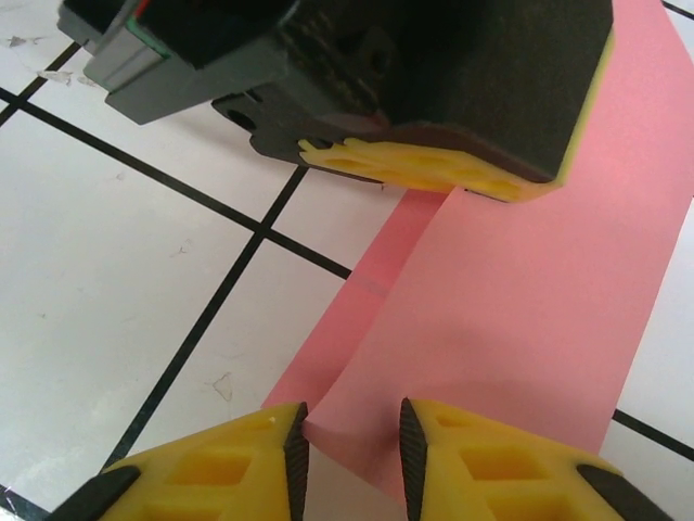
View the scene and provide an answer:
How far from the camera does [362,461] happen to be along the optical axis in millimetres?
124

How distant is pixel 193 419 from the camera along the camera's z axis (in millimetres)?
124

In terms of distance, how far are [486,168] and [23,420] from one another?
137mm

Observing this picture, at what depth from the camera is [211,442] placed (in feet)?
0.234

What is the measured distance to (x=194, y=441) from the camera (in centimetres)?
7.2

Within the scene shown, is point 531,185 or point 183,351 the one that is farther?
point 183,351

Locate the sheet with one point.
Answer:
(521,315)

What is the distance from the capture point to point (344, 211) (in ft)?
0.496

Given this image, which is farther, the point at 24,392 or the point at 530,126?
the point at 24,392

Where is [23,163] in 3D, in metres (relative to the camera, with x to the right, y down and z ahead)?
(-0.109, -0.034, 0.143)

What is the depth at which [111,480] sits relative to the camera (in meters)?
0.061

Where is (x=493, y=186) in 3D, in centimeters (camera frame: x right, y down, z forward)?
(3.2, -1.7, 9.4)

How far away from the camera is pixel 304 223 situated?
0.486ft

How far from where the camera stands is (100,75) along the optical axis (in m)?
0.081

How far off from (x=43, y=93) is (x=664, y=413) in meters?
0.242

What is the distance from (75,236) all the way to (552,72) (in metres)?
0.141

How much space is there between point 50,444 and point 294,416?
0.273 ft

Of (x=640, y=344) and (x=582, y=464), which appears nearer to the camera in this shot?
(x=582, y=464)
